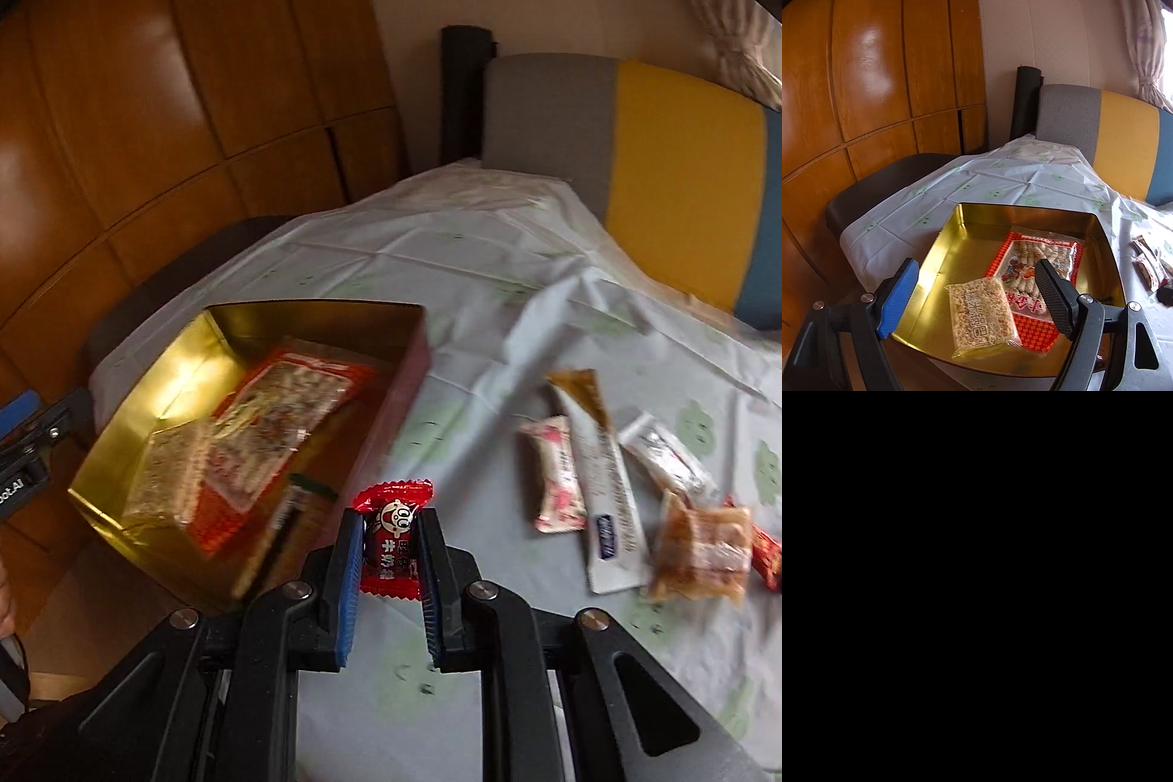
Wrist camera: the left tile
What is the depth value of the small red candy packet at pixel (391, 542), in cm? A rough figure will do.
about 11 cm

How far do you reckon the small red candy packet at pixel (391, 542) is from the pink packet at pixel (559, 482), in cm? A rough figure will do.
about 15 cm

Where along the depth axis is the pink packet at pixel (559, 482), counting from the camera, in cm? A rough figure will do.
about 22 cm

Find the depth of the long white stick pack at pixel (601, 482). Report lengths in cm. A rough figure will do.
about 21 cm

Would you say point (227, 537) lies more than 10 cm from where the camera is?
yes

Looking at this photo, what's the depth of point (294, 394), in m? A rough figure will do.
about 0.30 m

